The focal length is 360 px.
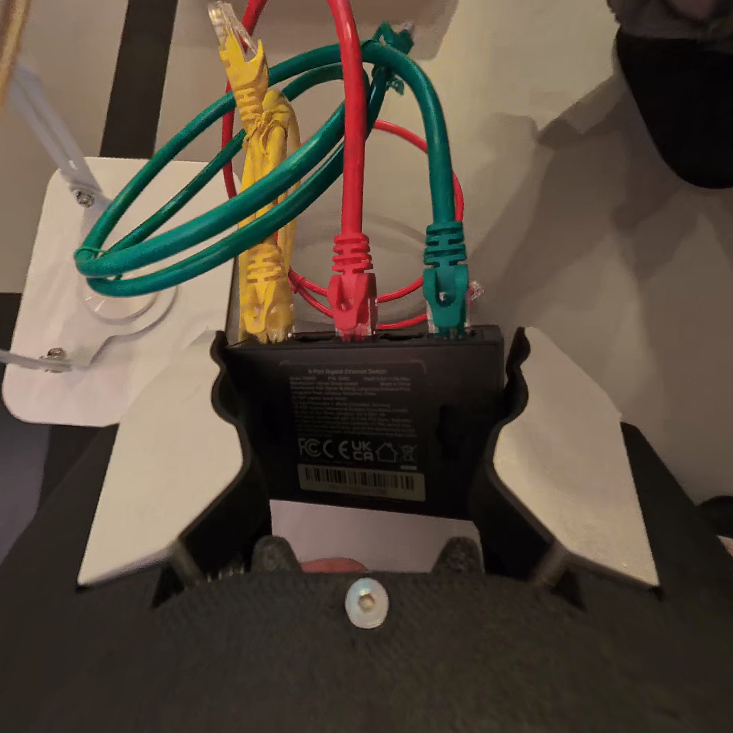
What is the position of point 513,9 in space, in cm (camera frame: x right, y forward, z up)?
(13.7, 32.1, 33.4)

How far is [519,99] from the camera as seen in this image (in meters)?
0.310

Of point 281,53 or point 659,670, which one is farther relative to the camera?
point 281,53

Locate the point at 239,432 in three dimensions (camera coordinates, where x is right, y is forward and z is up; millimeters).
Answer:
(-28, 81, -14)

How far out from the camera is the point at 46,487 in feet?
0.912

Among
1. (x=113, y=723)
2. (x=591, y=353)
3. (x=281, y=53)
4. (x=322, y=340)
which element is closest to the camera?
(x=113, y=723)

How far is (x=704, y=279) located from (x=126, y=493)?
15.65 inches

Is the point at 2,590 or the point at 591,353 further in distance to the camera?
the point at 591,353

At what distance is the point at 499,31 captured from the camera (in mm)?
319

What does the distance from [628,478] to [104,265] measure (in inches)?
5.67

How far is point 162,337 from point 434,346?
265 mm

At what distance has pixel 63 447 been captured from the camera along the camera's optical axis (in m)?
0.281

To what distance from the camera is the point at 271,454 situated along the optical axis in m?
0.117

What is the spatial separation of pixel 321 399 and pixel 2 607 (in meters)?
0.070

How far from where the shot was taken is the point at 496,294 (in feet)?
0.947

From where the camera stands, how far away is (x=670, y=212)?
0.964ft

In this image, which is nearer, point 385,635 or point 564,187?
point 385,635

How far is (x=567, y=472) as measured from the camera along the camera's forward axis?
0.072 m

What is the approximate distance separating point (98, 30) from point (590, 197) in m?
0.473

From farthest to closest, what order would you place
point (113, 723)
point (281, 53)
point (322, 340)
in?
1. point (281, 53)
2. point (322, 340)
3. point (113, 723)

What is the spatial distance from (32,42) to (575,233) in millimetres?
523

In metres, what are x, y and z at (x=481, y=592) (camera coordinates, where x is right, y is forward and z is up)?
(0.016, 0.051, -0.031)

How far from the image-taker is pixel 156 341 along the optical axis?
28.5 cm
